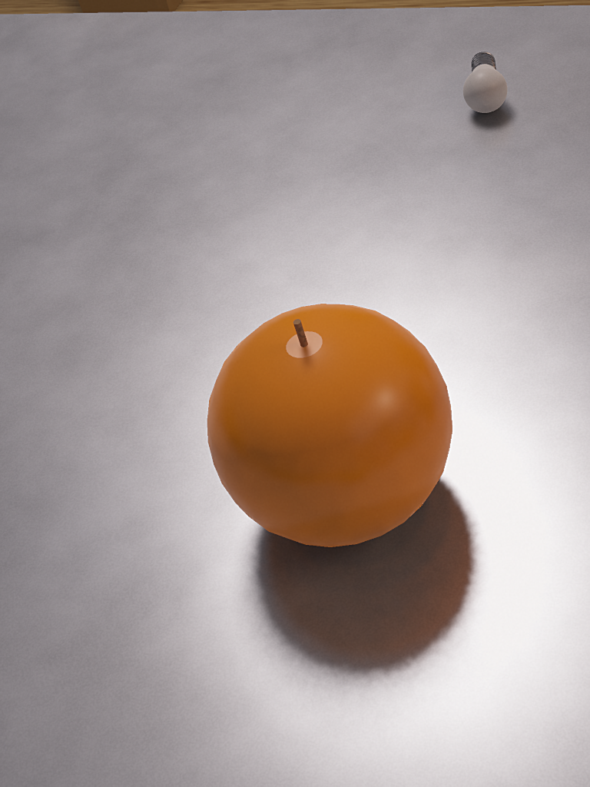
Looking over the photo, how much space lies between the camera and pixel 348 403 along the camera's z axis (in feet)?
1.295

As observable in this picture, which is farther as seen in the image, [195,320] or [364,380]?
[195,320]

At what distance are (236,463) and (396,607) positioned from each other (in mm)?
74

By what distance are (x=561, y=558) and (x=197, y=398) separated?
168mm

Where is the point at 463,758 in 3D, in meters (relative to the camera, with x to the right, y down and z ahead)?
(0.051, 0.110, 0.380)

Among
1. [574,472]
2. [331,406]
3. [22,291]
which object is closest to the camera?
[331,406]

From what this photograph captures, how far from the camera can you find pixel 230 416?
0.410 metres

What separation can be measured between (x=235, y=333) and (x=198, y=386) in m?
0.032

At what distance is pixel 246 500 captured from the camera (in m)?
0.415

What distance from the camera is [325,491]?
39.8 centimetres

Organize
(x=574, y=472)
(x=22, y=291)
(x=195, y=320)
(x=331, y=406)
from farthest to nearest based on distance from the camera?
(x=22, y=291)
(x=195, y=320)
(x=574, y=472)
(x=331, y=406)

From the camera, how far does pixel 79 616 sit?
1.483 feet

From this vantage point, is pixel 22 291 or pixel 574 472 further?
pixel 22 291

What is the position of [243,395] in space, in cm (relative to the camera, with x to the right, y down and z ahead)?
(-1.7, 0.1, 40.7)

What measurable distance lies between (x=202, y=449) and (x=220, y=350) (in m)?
0.055

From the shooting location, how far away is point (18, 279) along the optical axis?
0.602 meters

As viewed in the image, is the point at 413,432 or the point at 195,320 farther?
the point at 195,320

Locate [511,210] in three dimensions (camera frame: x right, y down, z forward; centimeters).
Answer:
(9.5, -8.0, 55.2)

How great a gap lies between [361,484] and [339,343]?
46 millimetres

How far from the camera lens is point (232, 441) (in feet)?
1.341

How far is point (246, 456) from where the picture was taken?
405 mm

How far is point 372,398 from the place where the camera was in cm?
39.6

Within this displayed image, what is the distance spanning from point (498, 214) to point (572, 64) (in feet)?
0.380
